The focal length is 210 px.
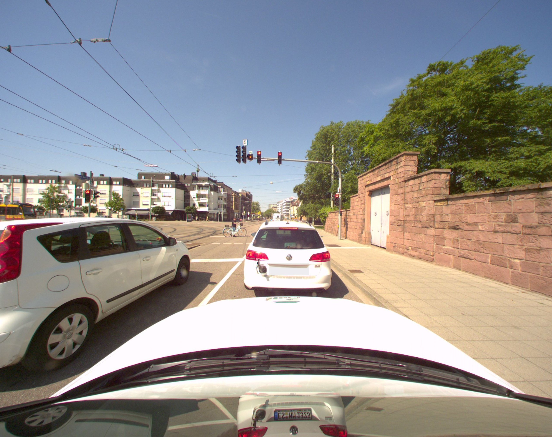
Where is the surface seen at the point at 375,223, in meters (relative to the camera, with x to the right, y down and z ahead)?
(5.17, 0.24, 10.77)

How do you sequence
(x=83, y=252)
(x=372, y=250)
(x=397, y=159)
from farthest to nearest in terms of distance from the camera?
(x=372, y=250) → (x=397, y=159) → (x=83, y=252)

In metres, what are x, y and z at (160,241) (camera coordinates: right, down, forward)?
(-2.30, 0.45, 4.25)

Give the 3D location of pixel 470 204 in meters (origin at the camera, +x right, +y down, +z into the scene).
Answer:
(4.79, -0.34, 5.07)

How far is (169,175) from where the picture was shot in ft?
225

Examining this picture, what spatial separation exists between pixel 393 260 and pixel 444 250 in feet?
4.59

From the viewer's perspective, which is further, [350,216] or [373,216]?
[350,216]

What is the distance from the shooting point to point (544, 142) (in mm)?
11632

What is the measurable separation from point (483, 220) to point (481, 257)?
843mm

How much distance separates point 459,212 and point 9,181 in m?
102

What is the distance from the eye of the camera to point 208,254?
8.78m

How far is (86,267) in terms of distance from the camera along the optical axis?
2520mm

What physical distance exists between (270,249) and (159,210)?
65.5m

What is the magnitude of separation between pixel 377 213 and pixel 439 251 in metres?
4.63

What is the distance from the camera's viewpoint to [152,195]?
2597 inches

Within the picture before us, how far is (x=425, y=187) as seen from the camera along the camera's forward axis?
6680 millimetres

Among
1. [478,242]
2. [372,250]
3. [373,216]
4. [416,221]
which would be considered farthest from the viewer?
[373,216]

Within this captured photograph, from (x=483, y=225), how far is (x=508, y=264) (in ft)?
3.02

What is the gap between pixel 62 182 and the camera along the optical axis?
63.1 metres

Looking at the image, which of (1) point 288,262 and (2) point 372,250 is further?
(2) point 372,250

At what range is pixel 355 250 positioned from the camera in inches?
368

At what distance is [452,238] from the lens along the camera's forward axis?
5.63m
